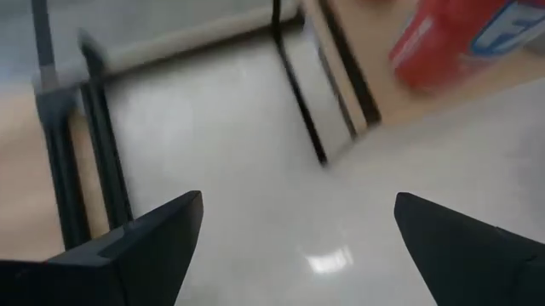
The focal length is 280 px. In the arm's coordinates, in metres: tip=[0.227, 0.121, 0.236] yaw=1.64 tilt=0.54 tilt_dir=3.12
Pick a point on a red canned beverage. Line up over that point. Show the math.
Red canned beverage: pixel (462, 33)
Where the gripper would land: (272, 208)
Offset right in the picture ~ 0.103 m
Offset up in the picture ~ 0.099 m
Picture right, in the arm's axes = (cos(yaw), sin(yaw)) = (cos(1.64), sin(1.64)) = (-0.069, 0.998)
Picture up, in the arm's axes = (-sin(yaw), cos(yaw)) = (-0.998, -0.069)
Move = offset right * picture right + offset up * picture up = 0.103 * (-0.069, 0.998) + 0.099 * (-0.998, -0.069) = (-0.106, 0.096) m
Goal = tip + move = (0.227, 0.121) + (-0.106, 0.096) = (0.121, 0.217) m
Distance to move = sqrt((-0.106)**2 + 0.096**2) = 0.143 m
Lined up before the move (within 0.02 m)? 0.143 >= 0.02, so no
